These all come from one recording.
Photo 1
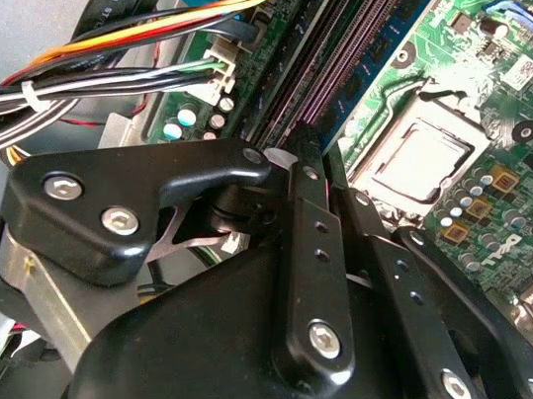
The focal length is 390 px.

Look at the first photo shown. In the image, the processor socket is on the right.
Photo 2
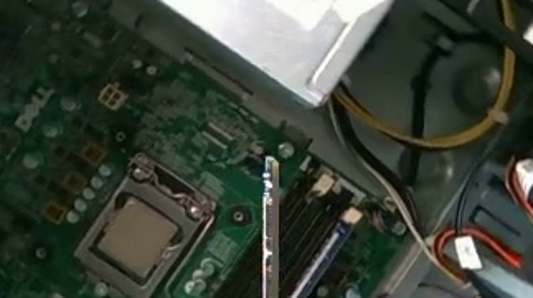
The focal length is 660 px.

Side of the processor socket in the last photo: left.
